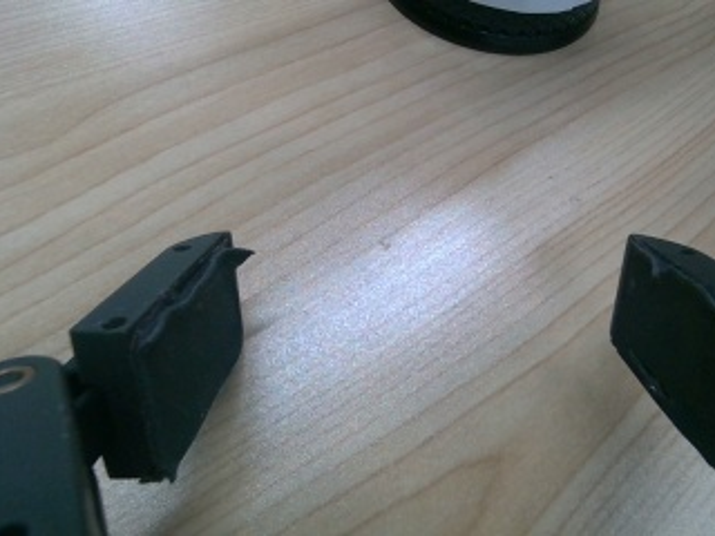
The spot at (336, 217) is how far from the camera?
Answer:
124 millimeters
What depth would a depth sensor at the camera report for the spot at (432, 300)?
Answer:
115 millimeters
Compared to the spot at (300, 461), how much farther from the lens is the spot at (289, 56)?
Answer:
53 millimeters
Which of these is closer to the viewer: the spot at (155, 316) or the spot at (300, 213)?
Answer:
the spot at (155, 316)
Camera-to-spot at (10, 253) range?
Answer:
115 millimeters
